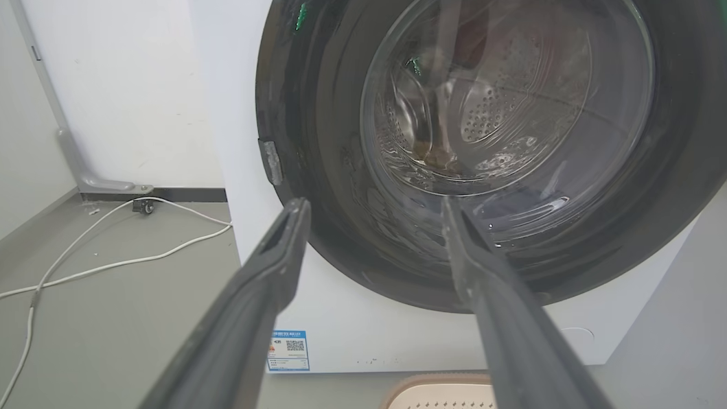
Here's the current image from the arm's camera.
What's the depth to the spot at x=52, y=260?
0.897 metres
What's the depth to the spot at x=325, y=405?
0.579 metres
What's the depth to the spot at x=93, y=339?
0.700 metres
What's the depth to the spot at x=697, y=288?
0.762 metres
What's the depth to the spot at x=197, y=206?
1.120 metres
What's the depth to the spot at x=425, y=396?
0.467 metres
